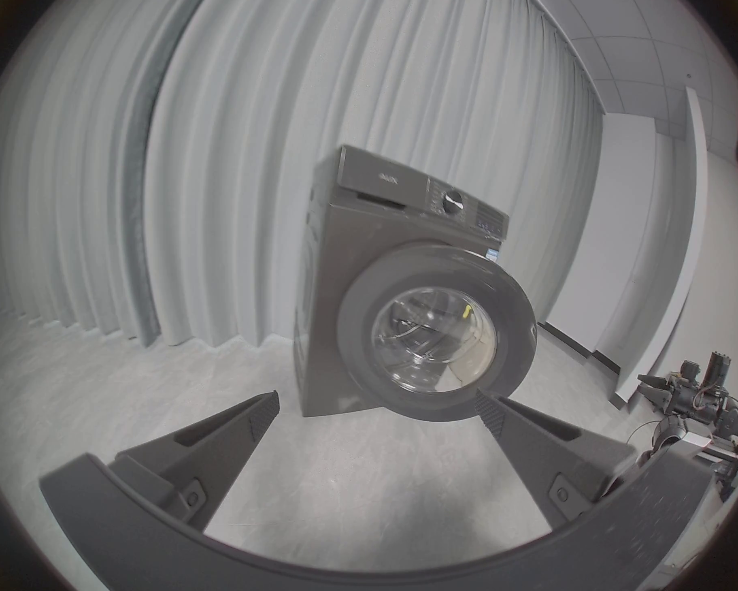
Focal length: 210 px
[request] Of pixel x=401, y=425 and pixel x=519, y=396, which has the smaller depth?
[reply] pixel x=401, y=425
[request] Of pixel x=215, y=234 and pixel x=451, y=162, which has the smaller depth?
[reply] pixel x=215, y=234
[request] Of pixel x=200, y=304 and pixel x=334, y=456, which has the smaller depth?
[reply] pixel x=334, y=456
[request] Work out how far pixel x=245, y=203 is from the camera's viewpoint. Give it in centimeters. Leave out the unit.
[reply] 67.4
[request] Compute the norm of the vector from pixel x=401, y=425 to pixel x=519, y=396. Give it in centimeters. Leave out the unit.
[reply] 79.8
